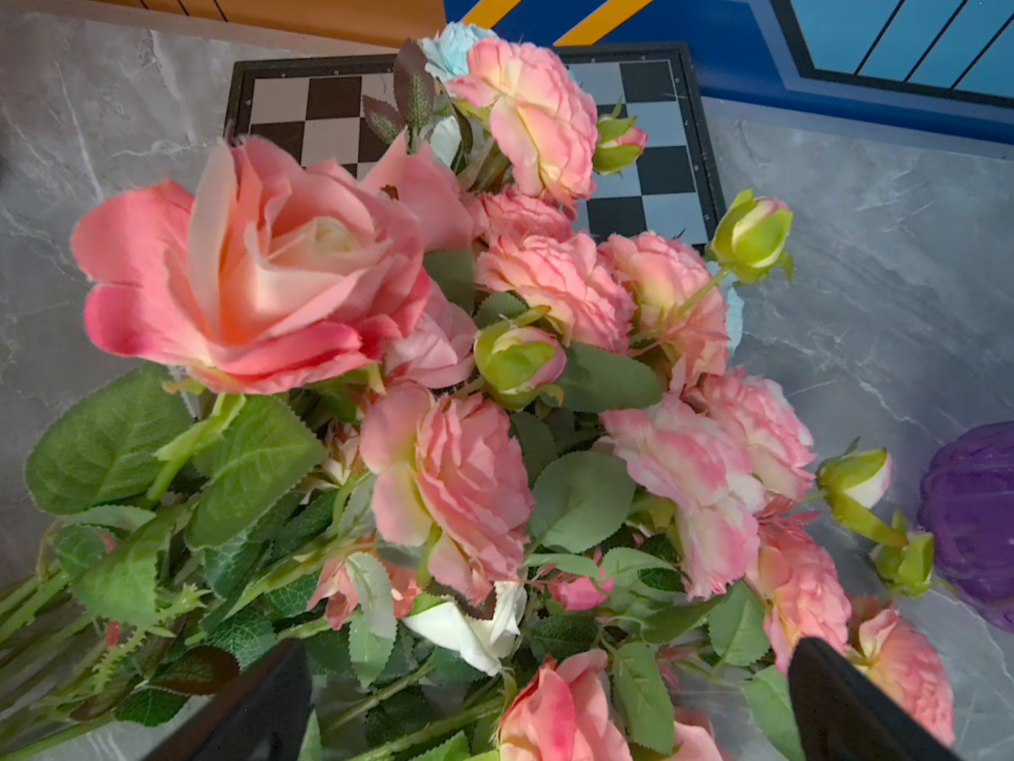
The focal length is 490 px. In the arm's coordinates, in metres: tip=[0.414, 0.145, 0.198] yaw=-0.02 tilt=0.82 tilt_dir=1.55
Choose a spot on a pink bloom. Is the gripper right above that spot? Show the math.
Pink bloom: pixel (682, 455)
Going straight down, the gripper lands at: (547, 615)
Error right in the picture ~ 0.047 m
Error up in the picture ~ 0.054 m
Picture right, in the arm's axes = (cos(yaw), sin(yaw)) = (cos(-0.02), sin(-0.02)) = (1.000, -0.020)
Picture up, in the arm's axes = (-sin(yaw), cos(yaw)) = (0.020, 1.000)
Move = error right * picture right + error up * picture up = 0.047 * (1.000, -0.020) + 0.054 * (0.020, 1.000) = (0.048, 0.053) m
New position = tip + move = (0.414, 0.145) + (0.048, 0.053) = (0.462, 0.198) m
Length of the move = sqrt(0.048**2 + 0.053**2) = 0.072 m
Lined up (within 0.02 m)? 0.072 >= 0.02, so no
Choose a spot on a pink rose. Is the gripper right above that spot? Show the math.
Pink rose: pixel (265, 281)
Going straight down, the gripper lands at: (547, 615)
Error right in the picture ~ -0.067 m
Error up in the picture ~ 0.074 m
Picture right, in the arm's axes = (cos(yaw), sin(yaw)) = (cos(-0.02), sin(-0.02)) = (1.000, -0.020)
Picture up, in the arm's axes = (-sin(yaw), cos(yaw)) = (0.020, 1.000)
Move = error right * picture right + error up * picture up = -0.067 * (1.000, -0.020) + 0.074 * (0.020, 1.000) = (-0.066, 0.075) m
New position = tip + move = (0.414, 0.145) + (-0.066, 0.075) = (0.348, 0.220) m
Length of the move = sqrt((-0.066)**2 + 0.075**2) = 0.100 m
Lined up (within 0.02 m)? 0.100 >= 0.02, so no
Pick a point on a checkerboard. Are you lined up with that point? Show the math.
Checkerboard: pixel (294, 100)
Going straight down, the gripper lands at: (547, 615)
Error right in the picture ~ -0.173 m
Error up in the picture ~ 0.292 m
Picture right, in the arm's axes = (cos(yaw), sin(yaw)) = (cos(-0.02), sin(-0.02)) = (1.000, -0.020)
Picture up, in the arm's axes = (-sin(yaw), cos(yaw)) = (0.020, 1.000)
Move = error right * picture right + error up * picture up = -0.173 * (1.000, -0.020) + 0.292 * (0.020, 1.000) = (-0.167, 0.295) m
New position = tip + move = (0.414, 0.145) + (-0.167, 0.295) = (0.247, 0.440) m
Length of the move = sqrt((-0.167)**2 + 0.295**2) = 0.339 m
Lined up (within 0.02 m)? 0.339 >= 0.02, so no
